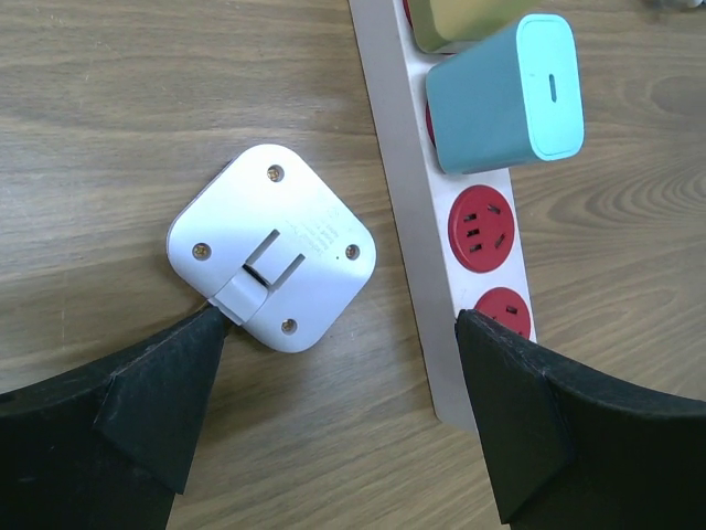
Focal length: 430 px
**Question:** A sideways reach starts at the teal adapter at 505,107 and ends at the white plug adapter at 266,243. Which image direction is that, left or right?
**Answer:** Left.

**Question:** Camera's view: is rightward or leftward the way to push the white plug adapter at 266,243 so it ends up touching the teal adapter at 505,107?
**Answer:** Rightward.

